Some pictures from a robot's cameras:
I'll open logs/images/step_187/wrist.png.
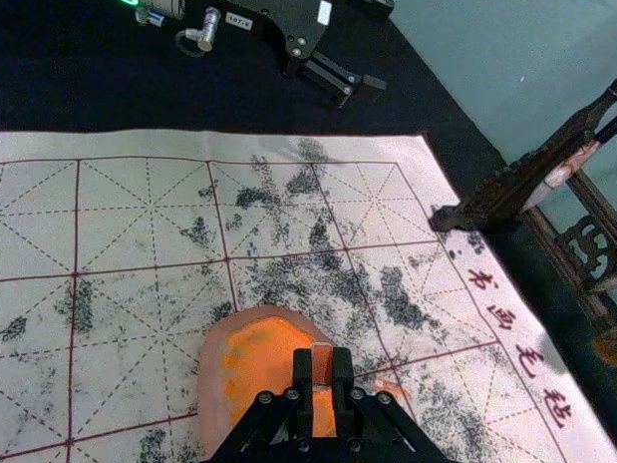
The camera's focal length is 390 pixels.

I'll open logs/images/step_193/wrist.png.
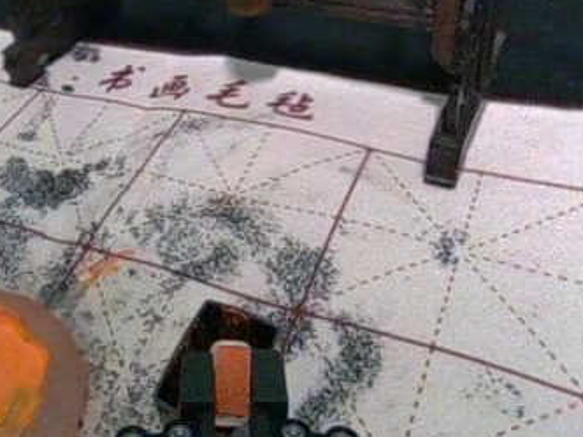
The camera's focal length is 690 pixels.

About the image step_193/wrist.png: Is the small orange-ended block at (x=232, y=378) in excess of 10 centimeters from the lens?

Yes.

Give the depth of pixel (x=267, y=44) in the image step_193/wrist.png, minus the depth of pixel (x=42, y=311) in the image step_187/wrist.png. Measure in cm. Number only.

17.2

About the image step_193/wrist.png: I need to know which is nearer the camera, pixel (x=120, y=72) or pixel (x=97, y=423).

pixel (x=97, y=423)

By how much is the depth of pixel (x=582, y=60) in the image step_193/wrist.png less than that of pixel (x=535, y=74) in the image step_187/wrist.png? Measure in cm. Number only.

6.7

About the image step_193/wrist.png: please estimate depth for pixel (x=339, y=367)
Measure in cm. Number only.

25.7

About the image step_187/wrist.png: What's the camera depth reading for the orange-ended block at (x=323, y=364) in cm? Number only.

15.4

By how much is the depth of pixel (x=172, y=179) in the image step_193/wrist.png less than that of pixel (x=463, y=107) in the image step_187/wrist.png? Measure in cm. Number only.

19.5

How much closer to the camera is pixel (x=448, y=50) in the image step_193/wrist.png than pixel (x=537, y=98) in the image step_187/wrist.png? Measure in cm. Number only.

12.8

